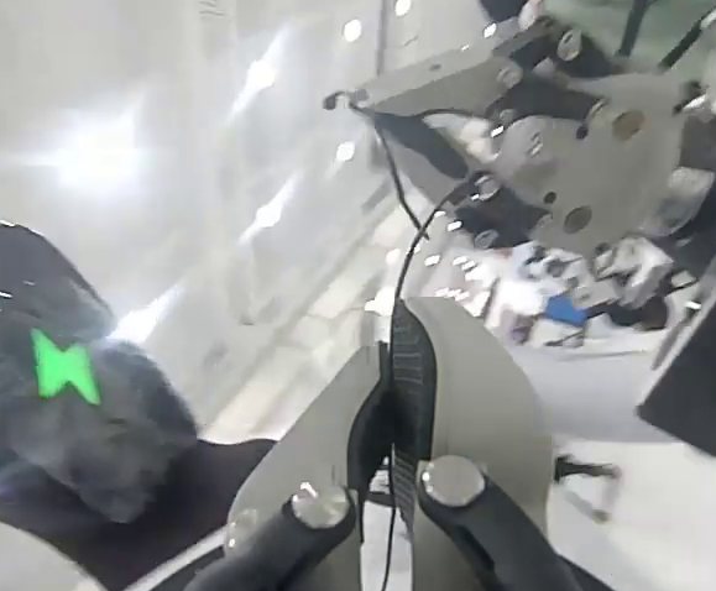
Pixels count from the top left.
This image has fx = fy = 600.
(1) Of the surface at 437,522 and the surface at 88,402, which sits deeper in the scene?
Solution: surface at 88,402
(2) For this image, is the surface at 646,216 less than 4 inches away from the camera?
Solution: no
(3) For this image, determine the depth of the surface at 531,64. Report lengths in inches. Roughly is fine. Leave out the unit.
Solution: 8
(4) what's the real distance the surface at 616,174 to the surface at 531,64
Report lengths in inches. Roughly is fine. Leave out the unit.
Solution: 2
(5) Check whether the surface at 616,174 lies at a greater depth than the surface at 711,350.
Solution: yes
